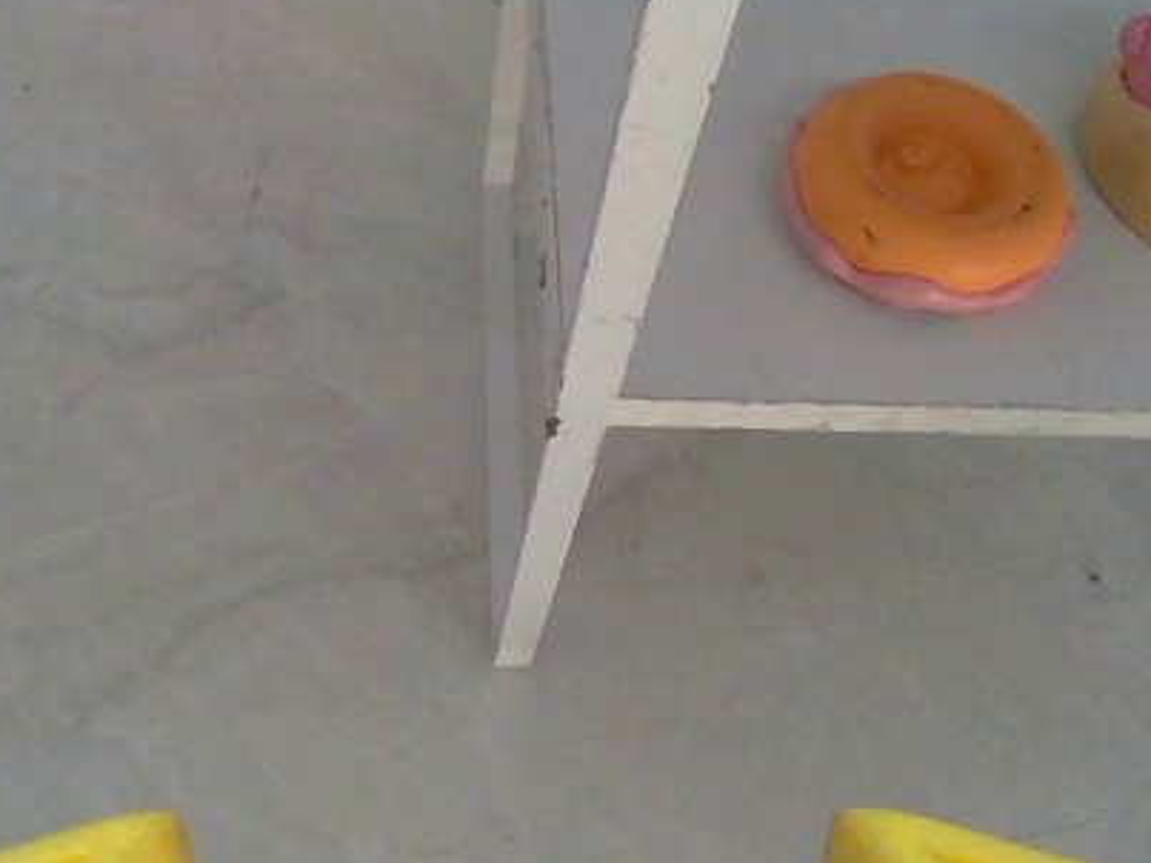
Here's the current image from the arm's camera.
the orange disc aperture needed ... 59 millimeters
camera-to-orange disc distance ... 231 millimeters
